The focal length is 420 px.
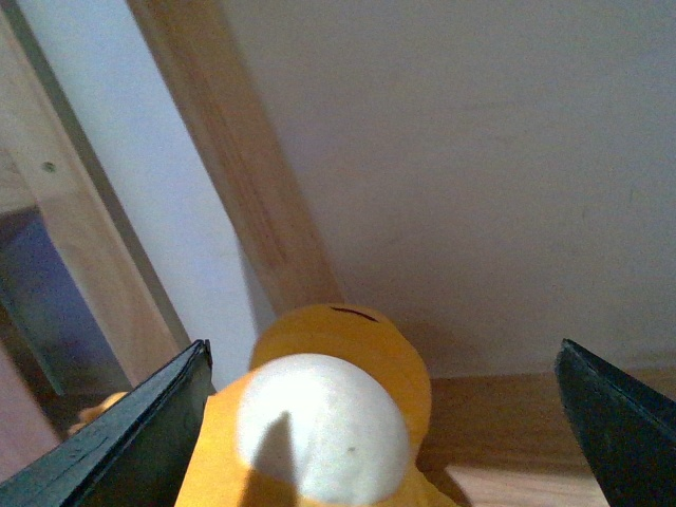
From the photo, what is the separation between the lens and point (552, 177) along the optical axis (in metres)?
0.264

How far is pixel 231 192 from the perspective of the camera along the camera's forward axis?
0.318 meters

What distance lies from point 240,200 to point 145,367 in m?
0.347

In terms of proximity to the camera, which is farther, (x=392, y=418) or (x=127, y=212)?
(x=127, y=212)

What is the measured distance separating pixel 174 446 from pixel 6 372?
0.160m

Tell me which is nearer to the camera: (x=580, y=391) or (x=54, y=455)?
(x=54, y=455)

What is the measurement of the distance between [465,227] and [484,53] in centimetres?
11.5

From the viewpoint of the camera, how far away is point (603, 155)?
0.247 meters

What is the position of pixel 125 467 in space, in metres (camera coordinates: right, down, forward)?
(-0.034, 0.034, 0.067)

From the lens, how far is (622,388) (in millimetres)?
80

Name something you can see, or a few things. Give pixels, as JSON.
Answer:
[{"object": "orange-yellow plush toy", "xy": [350, 358]}]

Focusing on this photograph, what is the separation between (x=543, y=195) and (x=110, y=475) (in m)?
0.277

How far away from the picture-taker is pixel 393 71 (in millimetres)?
284

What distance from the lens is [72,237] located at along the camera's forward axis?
0.509 metres

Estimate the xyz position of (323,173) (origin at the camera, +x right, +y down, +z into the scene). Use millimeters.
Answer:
(-12, -69, 345)

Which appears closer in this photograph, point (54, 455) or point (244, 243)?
point (54, 455)

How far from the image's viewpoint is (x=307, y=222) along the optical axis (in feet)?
1.179

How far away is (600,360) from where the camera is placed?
0.089 metres
